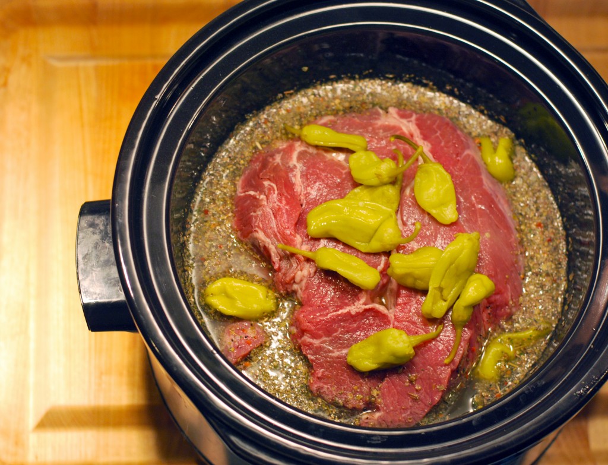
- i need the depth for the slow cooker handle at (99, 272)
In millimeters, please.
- 517 mm
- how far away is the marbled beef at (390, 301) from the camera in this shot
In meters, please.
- 0.564 m
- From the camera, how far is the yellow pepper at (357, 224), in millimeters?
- 543 mm
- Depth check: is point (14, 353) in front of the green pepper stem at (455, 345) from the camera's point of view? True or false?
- false
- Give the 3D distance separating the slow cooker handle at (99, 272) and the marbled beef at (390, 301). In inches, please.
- 6.9 in
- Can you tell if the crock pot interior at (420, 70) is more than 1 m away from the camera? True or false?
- false
